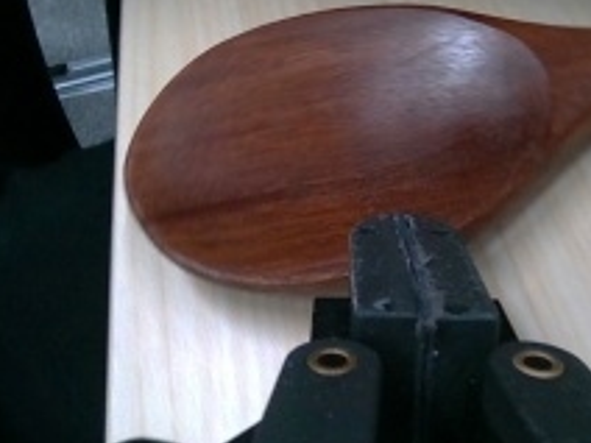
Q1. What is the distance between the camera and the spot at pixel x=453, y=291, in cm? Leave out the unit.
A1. 7.2

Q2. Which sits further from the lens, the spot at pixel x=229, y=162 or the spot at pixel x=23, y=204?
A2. spot at pixel x=23, y=204

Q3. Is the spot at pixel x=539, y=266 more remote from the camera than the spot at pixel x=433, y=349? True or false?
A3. true

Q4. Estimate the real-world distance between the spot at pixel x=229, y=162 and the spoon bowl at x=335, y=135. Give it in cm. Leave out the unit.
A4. 2.1

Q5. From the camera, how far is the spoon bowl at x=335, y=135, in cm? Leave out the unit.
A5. 11.7

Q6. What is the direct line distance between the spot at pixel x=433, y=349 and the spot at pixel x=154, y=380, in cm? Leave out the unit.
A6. 7.0

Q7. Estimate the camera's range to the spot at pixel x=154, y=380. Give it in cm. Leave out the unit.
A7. 12.2

